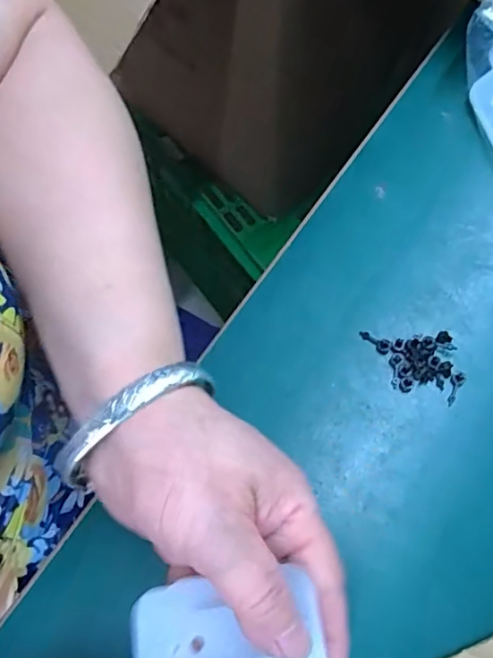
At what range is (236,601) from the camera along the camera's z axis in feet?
0.569

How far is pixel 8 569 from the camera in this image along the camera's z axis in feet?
0.881

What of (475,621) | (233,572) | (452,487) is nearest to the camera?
(233,572)

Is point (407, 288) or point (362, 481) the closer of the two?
point (362, 481)

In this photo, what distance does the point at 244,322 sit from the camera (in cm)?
29.2

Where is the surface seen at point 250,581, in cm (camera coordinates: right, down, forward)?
(0.1, 8.3, 17.3)

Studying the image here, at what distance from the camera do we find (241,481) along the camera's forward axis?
0.184m

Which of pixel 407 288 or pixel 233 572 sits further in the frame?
pixel 407 288

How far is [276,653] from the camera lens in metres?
0.174

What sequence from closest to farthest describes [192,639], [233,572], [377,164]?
[233,572] → [192,639] → [377,164]

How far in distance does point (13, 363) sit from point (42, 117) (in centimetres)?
10.4

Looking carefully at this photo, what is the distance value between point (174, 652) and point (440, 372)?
0.174m

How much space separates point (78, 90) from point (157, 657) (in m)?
0.237

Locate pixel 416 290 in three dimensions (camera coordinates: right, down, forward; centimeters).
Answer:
(9.2, -2.0, 29.1)

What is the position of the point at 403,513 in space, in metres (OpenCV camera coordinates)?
(0.074, 0.088, 0.247)

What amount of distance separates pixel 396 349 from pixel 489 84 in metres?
0.169

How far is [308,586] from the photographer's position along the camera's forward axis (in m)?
0.189

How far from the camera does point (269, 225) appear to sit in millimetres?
709

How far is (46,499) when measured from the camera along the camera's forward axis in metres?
0.285

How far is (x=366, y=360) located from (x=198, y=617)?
145 mm

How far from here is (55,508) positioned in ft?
0.945

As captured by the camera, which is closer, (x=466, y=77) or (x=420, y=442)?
(x=420, y=442)

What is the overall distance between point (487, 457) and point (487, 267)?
0.103 m
